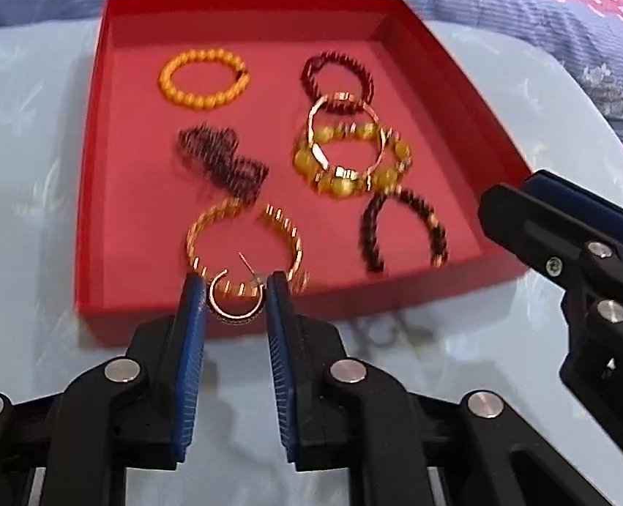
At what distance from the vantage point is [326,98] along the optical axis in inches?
11.64

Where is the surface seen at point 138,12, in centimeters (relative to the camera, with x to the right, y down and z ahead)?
(-12.4, -17.5, 27.8)

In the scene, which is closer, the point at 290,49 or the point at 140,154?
the point at 140,154

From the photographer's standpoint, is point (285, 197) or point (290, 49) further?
point (290, 49)

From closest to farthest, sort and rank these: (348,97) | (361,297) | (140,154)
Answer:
(361,297) < (140,154) < (348,97)

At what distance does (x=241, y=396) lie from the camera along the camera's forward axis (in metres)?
0.20

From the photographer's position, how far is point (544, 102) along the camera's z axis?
1.222 ft

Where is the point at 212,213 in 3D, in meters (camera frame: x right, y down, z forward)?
(-0.053, -0.021, 0.239)

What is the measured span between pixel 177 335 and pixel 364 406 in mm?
40

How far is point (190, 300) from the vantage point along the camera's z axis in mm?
105

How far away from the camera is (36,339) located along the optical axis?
187 millimetres

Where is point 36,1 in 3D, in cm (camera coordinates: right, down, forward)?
(-26.0, -23.6, 32.2)

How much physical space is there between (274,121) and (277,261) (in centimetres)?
10.6

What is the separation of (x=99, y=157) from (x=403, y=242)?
179mm

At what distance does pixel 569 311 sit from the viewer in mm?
99

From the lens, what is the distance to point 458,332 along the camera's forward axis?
23.8 centimetres

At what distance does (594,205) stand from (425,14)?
1.292 feet

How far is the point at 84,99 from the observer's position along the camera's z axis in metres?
0.27

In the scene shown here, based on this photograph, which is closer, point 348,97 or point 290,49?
point 348,97

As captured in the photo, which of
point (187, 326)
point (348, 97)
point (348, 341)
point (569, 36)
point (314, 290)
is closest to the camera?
point (187, 326)

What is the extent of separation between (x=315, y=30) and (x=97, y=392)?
342mm

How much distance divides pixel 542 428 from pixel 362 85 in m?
0.27

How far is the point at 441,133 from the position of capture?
315 millimetres
